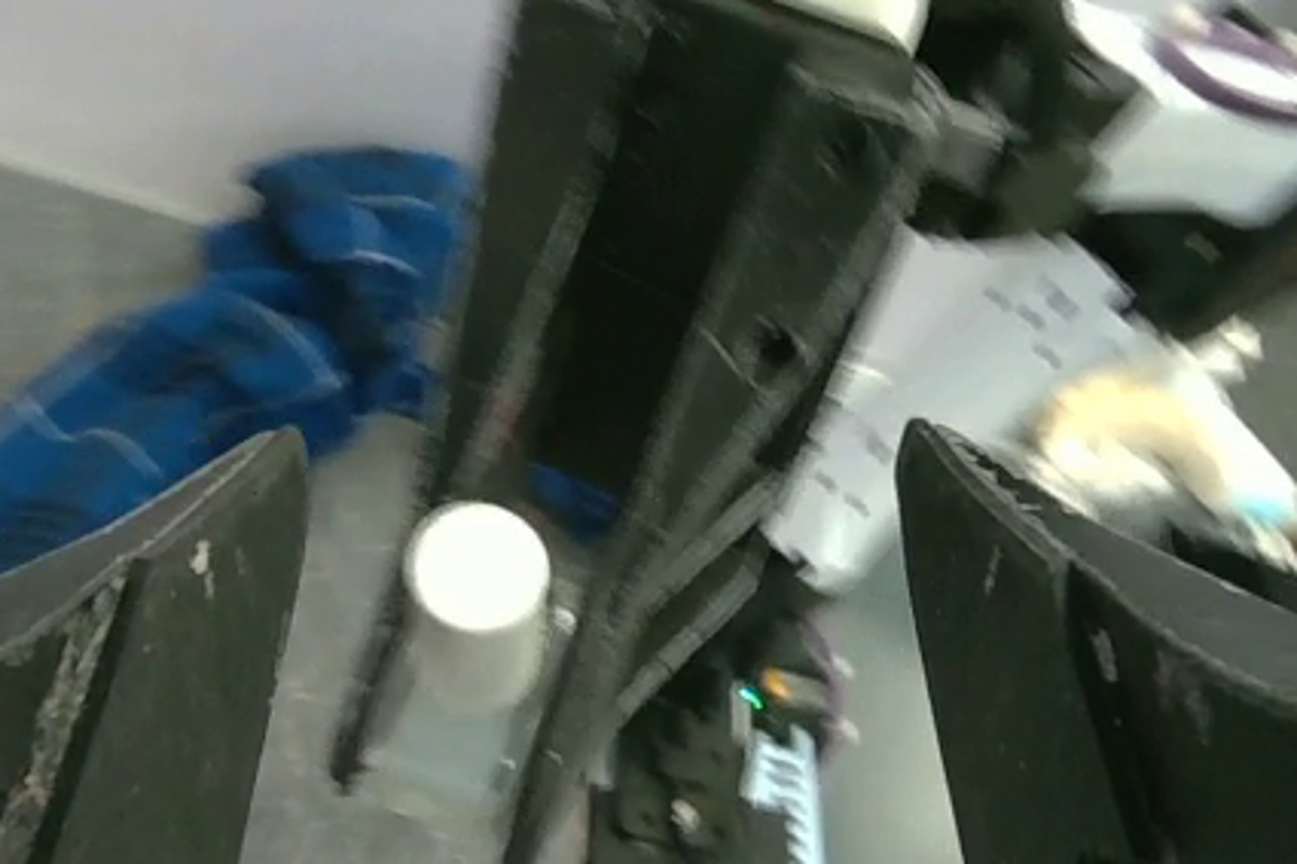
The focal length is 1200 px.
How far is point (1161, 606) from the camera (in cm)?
9.0
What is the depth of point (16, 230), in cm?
72.8
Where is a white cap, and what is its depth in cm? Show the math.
Pixel: (480, 563)
Opposite edges: (416, 606), (544, 606)
Span in the image = 544 − 416 = 128 px
Physical span ≈ 1.5 cm
Distance from the camera = focal length × physical span ÷ span in the image = 1200 × 1.5 ÷ 128 = 14.1 cm
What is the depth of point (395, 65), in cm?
76.4
